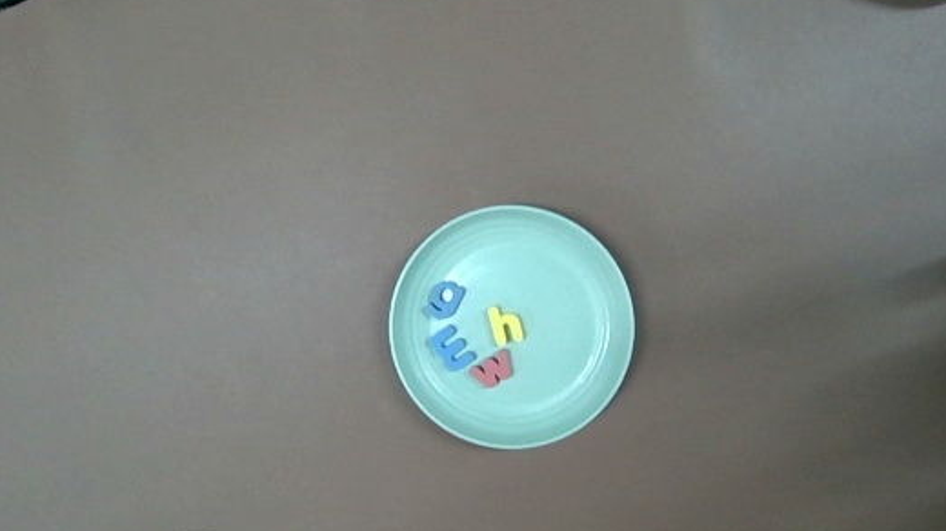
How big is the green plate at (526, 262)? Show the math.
Real span: about 19.9 cm
Opposite edges: (390, 327), (634, 327)
Span in the image = 634 - 390 = 244 px
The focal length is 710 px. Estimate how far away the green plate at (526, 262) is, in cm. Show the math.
Depth = focal length * real span / span in the image = 710 * 19.9 / 244 = 57.9 cm
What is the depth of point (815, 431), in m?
0.594
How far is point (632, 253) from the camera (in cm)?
59.0
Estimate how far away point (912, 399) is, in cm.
58.7
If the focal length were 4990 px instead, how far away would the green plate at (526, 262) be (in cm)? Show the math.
Depth = focal length * real span / span in the image = 4990 * 19.9 / 244 = 407.0 cm
